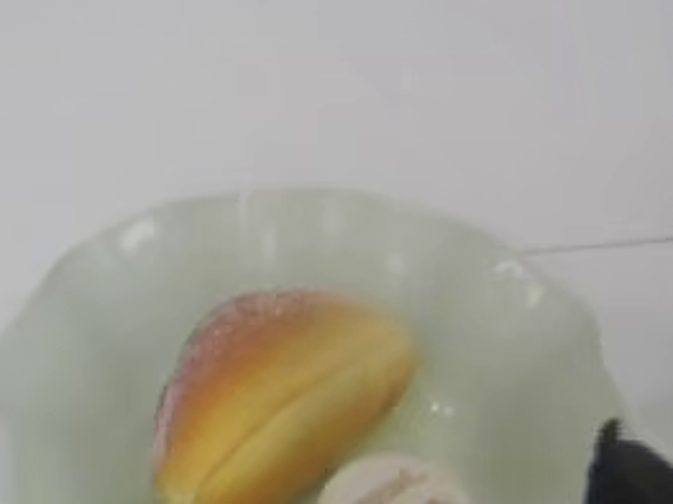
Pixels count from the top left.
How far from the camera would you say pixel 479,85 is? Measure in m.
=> 0.68 m.
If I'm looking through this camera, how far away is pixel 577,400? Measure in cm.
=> 44 cm.
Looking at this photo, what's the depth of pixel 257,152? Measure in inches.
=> 25 in.
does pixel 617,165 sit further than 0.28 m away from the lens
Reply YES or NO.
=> YES.
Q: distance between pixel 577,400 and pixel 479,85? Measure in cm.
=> 28 cm.
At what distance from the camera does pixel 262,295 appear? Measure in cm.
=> 45 cm.
